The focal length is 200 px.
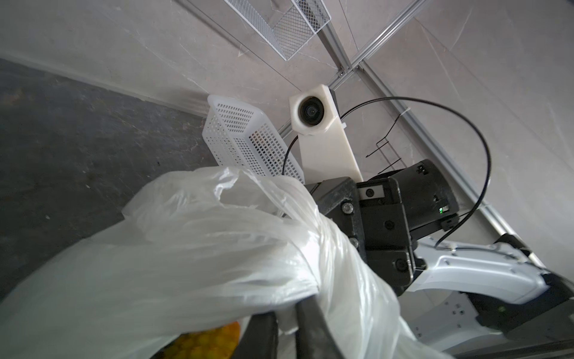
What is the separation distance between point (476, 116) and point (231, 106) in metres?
0.794

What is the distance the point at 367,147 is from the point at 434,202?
680mm

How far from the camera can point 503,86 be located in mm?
635

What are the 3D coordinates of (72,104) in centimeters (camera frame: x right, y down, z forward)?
(-37.0, -10.8, 34.6)

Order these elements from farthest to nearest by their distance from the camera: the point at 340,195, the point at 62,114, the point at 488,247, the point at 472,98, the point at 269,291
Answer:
the point at 472,98
the point at 62,114
the point at 488,247
the point at 340,195
the point at 269,291

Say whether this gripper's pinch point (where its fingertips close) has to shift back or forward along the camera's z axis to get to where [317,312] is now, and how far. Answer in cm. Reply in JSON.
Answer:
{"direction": "back", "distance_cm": 3.3}

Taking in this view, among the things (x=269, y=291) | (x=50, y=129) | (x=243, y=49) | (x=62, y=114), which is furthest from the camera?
(x=243, y=49)

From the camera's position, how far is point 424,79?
73.6 centimetres

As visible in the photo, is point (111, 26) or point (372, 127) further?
point (372, 127)

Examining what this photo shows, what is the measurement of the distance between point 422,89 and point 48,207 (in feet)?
3.260

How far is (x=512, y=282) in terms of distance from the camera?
268mm

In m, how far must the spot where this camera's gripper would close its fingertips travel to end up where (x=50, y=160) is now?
0.386

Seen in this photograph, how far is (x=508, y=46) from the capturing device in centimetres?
63.1

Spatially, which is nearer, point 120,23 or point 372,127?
point 120,23

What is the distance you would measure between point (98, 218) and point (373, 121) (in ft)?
2.819

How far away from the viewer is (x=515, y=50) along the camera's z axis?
623 millimetres

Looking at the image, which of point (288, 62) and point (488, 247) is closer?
point (488, 247)

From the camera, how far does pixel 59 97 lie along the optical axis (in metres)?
0.336

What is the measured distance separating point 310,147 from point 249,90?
597mm

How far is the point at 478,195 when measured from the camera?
64.6 cm

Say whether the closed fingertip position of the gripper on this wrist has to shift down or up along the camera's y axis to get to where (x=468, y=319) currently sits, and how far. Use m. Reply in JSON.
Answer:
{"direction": "down", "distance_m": 0.188}

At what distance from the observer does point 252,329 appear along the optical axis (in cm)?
6.0

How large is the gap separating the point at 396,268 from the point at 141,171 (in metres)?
0.420

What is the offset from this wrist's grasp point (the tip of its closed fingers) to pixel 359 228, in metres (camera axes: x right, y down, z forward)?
(0.051, -0.013, 0.045)

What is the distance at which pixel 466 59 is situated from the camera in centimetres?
67.9

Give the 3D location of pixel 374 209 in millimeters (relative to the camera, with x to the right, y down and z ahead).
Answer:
(66, 27, 151)

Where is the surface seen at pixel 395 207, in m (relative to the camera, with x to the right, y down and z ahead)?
(0.080, 0.025, 0.147)
